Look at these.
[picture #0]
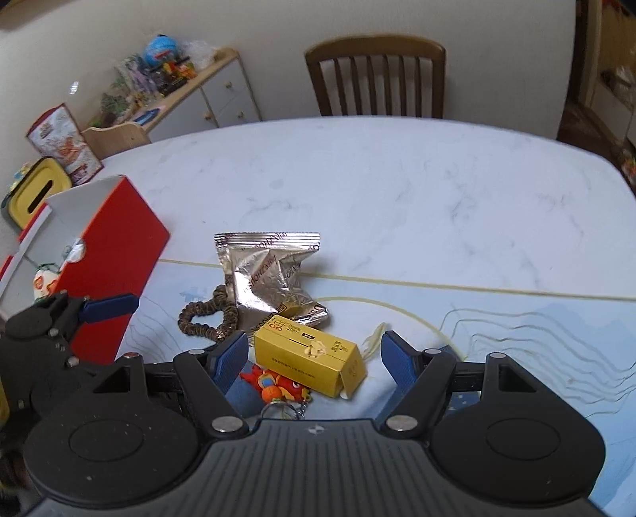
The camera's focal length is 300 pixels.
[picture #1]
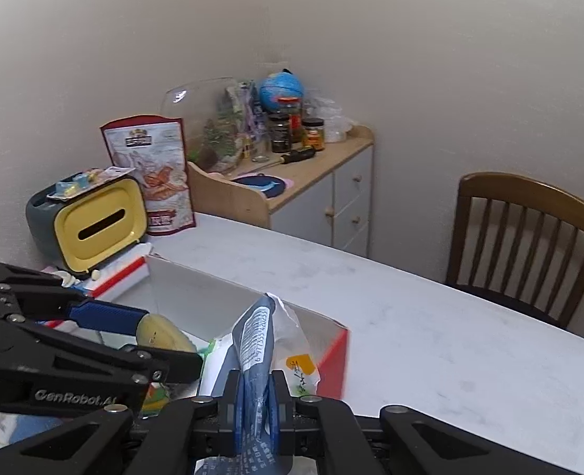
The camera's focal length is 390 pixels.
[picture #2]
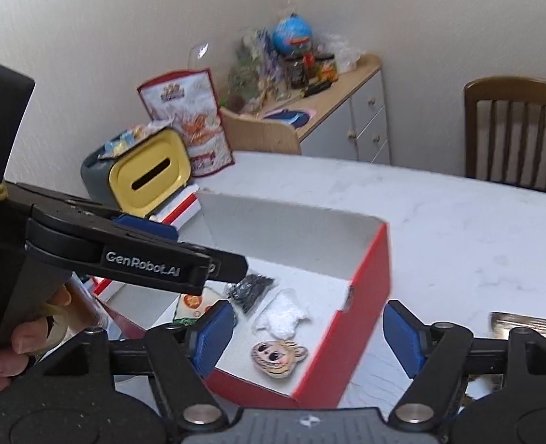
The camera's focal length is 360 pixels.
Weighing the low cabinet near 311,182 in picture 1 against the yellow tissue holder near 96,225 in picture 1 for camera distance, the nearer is the yellow tissue holder.
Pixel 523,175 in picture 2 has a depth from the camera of 951 mm.
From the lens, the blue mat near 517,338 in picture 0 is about 201 mm away.
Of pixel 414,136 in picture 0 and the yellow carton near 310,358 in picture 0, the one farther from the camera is pixel 414,136 in picture 0.
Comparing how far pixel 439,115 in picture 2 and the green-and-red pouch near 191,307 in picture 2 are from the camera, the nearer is the green-and-red pouch near 191,307 in picture 2.
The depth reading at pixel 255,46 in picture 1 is 1101 mm.
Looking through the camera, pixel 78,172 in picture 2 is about 685 mm away.
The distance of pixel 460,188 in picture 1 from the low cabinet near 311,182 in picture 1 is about 411 mm.
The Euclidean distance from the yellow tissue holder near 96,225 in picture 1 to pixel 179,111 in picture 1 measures 343 mm.
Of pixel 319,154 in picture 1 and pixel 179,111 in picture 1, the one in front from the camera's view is pixel 179,111 in picture 1.
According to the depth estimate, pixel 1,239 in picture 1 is 589 mm from the camera.
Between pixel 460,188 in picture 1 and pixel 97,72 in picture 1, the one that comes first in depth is pixel 97,72 in picture 1.
